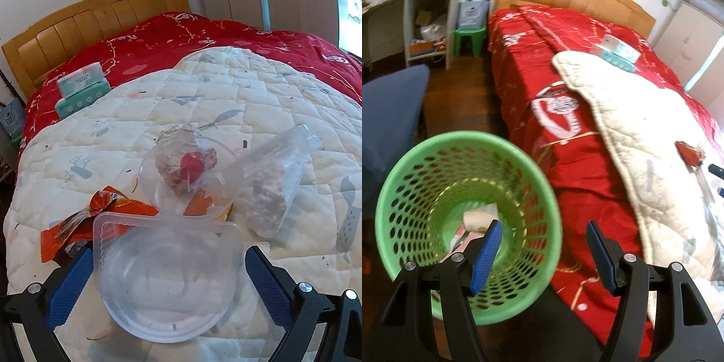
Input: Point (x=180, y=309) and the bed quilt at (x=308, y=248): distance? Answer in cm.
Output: 11.1
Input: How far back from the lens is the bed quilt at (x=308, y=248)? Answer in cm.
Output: 12.4
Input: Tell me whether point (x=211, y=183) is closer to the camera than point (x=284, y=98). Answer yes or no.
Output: yes
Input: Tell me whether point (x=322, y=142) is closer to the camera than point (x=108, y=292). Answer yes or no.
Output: no
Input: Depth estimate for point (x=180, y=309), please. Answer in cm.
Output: 10.9
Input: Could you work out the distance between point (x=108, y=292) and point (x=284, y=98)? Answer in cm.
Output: 37.9
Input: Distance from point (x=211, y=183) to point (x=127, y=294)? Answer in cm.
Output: 10.7
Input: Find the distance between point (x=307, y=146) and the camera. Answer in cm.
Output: 12.1
